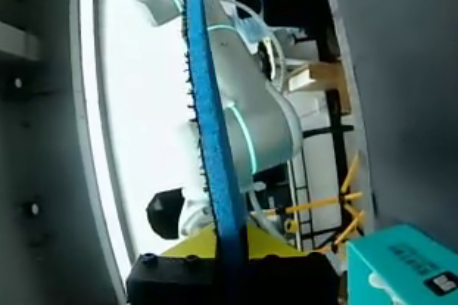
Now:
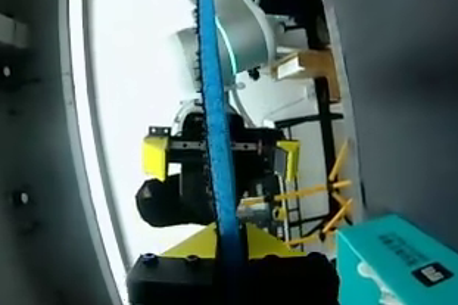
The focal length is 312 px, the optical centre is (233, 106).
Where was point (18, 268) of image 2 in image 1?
[27, 279]
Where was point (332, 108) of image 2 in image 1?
[343, 120]
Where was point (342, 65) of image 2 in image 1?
[352, 76]
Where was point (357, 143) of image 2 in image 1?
[367, 154]
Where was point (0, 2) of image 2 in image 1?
[12, 15]
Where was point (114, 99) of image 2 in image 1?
[125, 112]
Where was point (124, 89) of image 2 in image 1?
[136, 102]
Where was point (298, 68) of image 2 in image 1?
[309, 80]
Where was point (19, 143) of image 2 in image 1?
[31, 155]
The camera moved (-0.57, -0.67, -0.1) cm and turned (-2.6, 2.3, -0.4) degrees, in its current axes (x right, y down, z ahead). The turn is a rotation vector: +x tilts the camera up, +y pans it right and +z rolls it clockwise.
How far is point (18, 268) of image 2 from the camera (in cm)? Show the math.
Same point in image 1: (27, 279)
Lens distortion: too large to triangulate
Estimated depth ≈ 216.5 cm
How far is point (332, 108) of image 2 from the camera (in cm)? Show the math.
Same point in image 1: (343, 120)
Lens distortion: too large to triangulate
Estimated depth ≈ 307.3 cm
